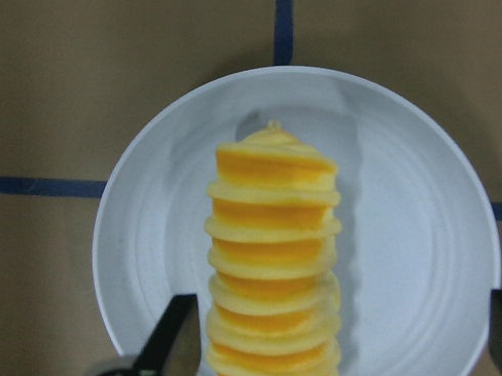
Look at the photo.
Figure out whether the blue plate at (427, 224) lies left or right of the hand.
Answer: right
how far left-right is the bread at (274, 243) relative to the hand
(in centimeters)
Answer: left 2.6 cm
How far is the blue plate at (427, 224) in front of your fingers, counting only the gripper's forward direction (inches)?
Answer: roughly 3.5 in
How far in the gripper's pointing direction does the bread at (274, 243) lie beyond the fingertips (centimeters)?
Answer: roughly 5.2 cm
